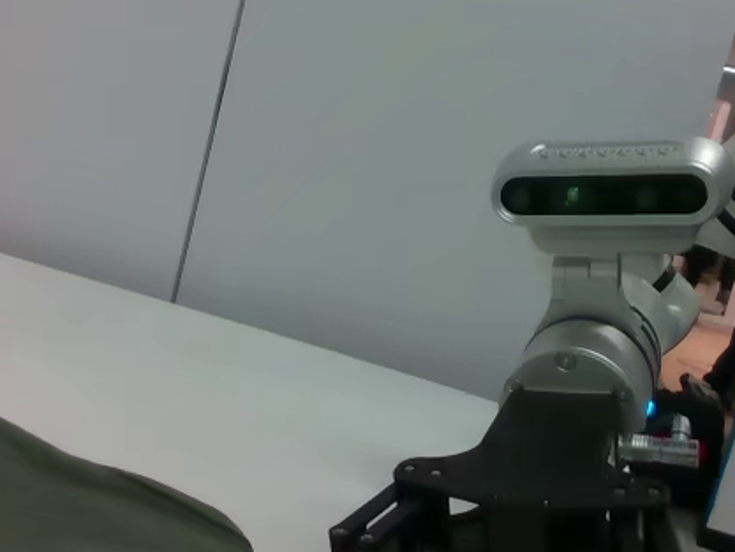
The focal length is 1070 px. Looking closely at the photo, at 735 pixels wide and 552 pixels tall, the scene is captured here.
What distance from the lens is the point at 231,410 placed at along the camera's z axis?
654 mm

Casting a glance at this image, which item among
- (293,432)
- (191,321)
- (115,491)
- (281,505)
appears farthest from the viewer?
(191,321)

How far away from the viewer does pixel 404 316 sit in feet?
2.88

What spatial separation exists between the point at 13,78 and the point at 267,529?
0.57m

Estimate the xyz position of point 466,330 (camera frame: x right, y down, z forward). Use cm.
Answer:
(8.0, 4.4, 87.2)

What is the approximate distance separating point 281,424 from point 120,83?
0.39 m

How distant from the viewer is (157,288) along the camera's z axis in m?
0.91

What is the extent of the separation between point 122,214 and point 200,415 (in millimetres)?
330

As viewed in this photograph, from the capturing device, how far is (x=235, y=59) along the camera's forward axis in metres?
0.88

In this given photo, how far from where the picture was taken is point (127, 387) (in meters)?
0.65

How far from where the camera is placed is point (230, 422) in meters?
0.63

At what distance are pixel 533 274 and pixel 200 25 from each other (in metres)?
0.34

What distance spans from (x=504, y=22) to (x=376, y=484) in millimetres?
410

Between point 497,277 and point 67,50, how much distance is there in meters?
0.41

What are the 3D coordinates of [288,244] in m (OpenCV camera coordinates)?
(-0.066, -0.026, 0.889)

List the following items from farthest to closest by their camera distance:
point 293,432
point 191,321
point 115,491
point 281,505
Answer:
point 191,321 > point 293,432 > point 281,505 > point 115,491

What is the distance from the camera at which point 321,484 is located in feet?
1.88

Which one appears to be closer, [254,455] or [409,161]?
[254,455]

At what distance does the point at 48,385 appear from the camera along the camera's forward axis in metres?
0.62

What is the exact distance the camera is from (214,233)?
0.90m

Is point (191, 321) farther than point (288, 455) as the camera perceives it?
Yes

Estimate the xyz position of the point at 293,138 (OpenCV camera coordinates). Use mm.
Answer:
(-61, -113, 878)
